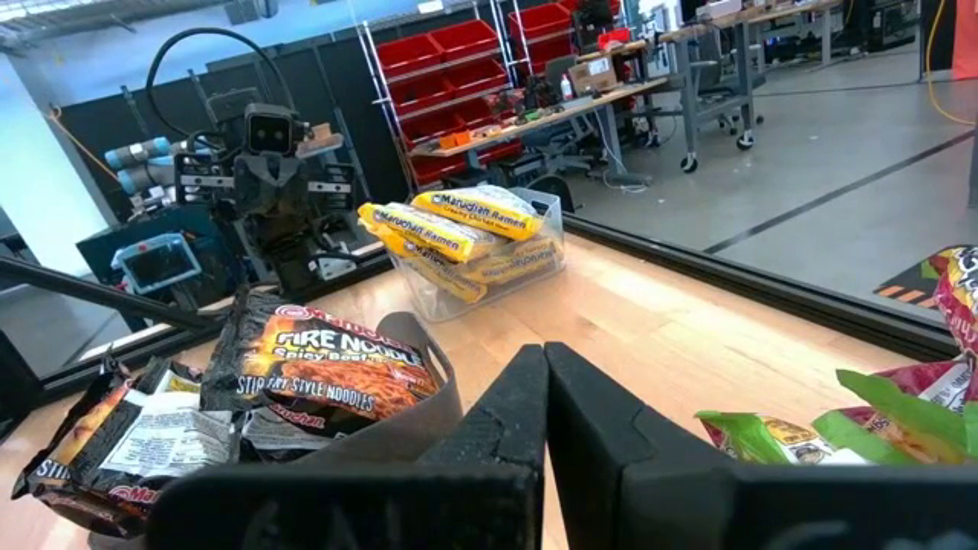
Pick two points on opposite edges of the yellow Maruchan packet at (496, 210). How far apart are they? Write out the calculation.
Physical size ≈ 12.3 cm
Opposite edges: (434, 191), (541, 224)
Apparent size = √((541 − 434)² + (224 − 191)²) = 112 px
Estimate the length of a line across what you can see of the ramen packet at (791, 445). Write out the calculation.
Physical size ≈ 6.0 cm
Opposite edges: (705, 428), (864, 460)
Apparent size = √((864 − 705)² + (460 − 428)²) = 162 px
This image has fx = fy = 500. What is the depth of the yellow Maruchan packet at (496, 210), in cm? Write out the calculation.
Distance from the camera = focal length × physical size / apparent size = 500 × 12.3 / 112 = 54.9 cm
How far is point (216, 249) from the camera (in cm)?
256.8
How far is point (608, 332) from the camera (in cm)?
42.9
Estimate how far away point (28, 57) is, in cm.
410.8
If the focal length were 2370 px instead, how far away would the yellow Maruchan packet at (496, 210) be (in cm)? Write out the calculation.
Distance from the camera = focal length × physical size / apparent size = 2370 × 12.3 / 112 = 260.3 cm
